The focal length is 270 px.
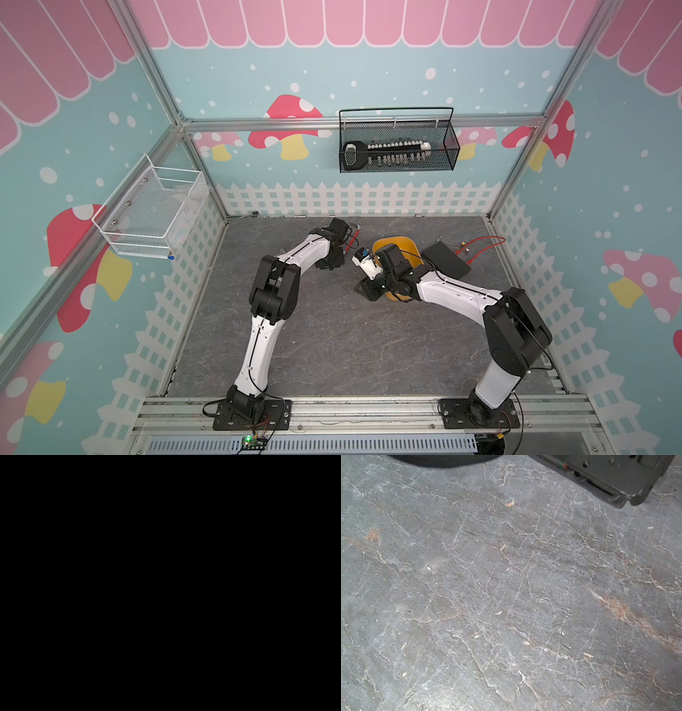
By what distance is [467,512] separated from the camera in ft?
0.873

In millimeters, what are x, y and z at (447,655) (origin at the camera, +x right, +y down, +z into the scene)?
(-50, 55, 225)

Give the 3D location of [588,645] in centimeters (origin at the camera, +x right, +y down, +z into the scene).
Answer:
(5.7, 4.3, 18.9)

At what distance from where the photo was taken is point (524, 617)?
0.700ft

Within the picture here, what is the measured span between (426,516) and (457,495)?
35 millimetres

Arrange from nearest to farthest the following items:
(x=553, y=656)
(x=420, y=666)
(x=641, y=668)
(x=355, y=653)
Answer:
(x=641, y=668)
(x=553, y=656)
(x=420, y=666)
(x=355, y=653)

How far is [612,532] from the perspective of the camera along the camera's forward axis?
21.2cm

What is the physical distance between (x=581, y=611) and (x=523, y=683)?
6.7cm

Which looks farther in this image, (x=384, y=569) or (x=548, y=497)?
(x=384, y=569)

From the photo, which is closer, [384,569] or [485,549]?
[485,549]

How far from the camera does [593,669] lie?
0.600 ft

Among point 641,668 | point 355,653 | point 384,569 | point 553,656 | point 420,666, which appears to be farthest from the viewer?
point 384,569

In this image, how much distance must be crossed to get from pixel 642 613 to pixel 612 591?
0.027 metres

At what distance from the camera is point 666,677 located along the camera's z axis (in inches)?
6.47

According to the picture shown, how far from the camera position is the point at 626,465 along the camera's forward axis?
0.420ft

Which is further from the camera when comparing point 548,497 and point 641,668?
point 548,497

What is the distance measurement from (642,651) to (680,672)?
1.08 inches

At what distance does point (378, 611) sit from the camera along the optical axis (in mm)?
263

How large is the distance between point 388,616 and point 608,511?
206 mm

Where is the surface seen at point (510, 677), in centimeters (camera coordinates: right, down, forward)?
(0.0, 6.6, 20.2)

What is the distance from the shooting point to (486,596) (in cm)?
23.1

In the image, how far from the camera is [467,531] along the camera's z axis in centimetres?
25.9

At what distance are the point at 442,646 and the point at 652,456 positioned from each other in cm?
19.1
